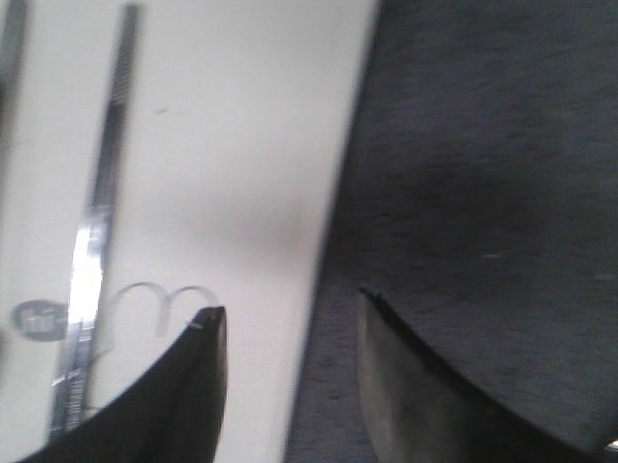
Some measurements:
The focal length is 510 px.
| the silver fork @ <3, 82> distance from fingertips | 18 centimeters |
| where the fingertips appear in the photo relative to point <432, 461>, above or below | above |
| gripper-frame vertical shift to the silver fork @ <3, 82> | up 4 centimeters |
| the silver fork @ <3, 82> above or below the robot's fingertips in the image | above |
